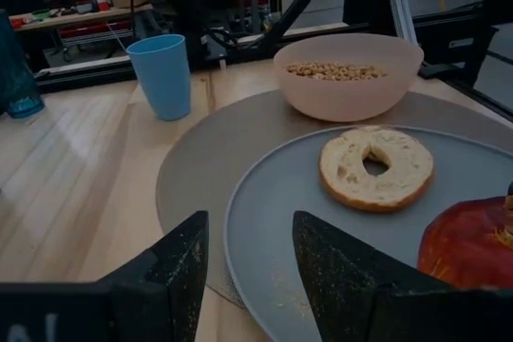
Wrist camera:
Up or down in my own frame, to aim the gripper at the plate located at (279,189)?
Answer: Down
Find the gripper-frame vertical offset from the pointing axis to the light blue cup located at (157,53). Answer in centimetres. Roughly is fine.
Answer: Up: 7cm
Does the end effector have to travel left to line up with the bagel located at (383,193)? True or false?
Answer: False
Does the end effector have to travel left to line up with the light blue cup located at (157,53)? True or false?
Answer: True
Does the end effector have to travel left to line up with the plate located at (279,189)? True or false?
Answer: False
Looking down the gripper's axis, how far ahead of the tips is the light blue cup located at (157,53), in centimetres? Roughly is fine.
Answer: ~31cm
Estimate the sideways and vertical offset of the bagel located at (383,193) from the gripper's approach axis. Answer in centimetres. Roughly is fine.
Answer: Right: 12cm, then down: 5cm
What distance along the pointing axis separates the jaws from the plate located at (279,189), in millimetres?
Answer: ~167mm
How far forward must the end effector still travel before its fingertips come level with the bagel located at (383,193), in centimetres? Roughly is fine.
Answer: ~14cm
